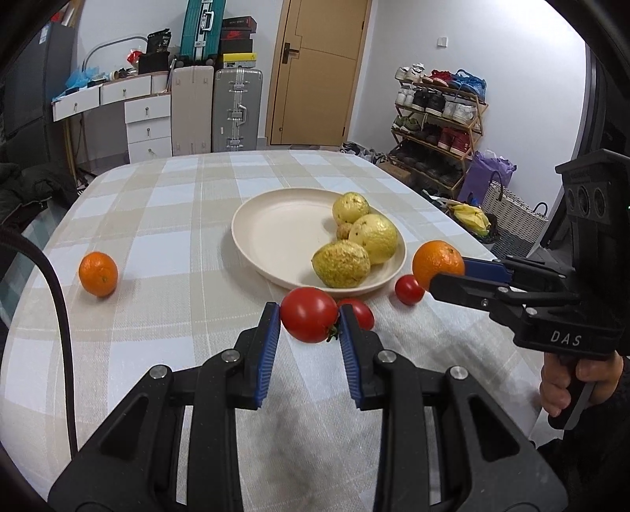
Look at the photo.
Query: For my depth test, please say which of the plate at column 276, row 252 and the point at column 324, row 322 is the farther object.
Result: the plate at column 276, row 252
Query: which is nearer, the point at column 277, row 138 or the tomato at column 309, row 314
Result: the tomato at column 309, row 314
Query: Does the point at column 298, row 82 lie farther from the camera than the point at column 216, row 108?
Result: yes
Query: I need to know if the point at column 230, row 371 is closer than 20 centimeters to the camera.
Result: yes
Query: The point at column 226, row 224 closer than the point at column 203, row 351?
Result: no
